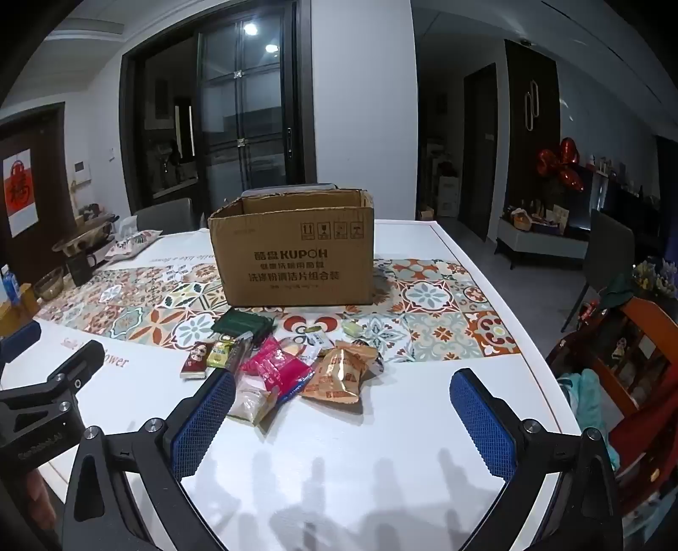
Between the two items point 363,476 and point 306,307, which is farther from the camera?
point 306,307

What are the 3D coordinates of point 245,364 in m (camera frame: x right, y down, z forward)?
(-0.114, 0.085, 0.285)

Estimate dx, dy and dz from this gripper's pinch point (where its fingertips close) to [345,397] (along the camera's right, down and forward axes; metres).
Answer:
(0.002, 0.062, 0.101)

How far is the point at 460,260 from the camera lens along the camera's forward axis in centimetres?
52.8

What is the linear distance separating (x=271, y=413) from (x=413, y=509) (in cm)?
16.6

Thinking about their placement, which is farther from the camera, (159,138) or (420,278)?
(159,138)

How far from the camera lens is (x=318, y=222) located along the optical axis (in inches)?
12.82

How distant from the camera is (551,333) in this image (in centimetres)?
129.2

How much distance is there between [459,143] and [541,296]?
2.41m

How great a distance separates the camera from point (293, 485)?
0.18 metres

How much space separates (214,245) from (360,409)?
0.29 meters

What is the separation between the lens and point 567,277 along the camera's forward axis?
6.264ft

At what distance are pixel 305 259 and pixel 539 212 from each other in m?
2.66

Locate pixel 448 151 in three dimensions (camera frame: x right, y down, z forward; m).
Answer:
(1.535, -2.043, 3.196)

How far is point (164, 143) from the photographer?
224.1cm

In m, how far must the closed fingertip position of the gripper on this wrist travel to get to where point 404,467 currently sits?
0.14

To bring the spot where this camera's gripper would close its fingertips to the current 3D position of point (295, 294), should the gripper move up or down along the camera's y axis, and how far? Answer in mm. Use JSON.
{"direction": "up", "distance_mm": 33}

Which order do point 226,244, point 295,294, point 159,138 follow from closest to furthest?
point 226,244
point 295,294
point 159,138

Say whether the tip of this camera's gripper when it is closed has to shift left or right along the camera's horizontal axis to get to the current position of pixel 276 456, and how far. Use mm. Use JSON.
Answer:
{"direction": "left", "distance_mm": 63}

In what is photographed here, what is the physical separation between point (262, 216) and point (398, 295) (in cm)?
24.3

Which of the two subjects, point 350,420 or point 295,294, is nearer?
point 350,420

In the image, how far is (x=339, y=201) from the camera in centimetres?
44.8

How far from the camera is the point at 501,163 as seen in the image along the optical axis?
6.681ft

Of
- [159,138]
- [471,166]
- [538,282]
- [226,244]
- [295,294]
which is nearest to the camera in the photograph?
[226,244]

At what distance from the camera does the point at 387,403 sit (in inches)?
9.80

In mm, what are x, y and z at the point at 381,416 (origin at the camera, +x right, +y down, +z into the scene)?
(38, 123, 237)

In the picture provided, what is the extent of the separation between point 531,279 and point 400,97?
5.982 feet
